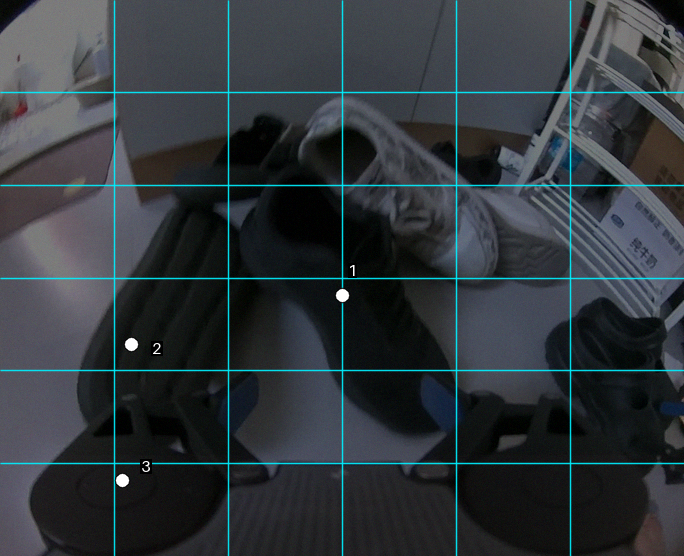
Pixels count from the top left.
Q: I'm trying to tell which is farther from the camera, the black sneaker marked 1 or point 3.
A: black sneaker marked 1
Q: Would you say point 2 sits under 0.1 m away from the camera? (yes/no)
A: no
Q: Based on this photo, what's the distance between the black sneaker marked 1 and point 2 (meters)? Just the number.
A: 0.164
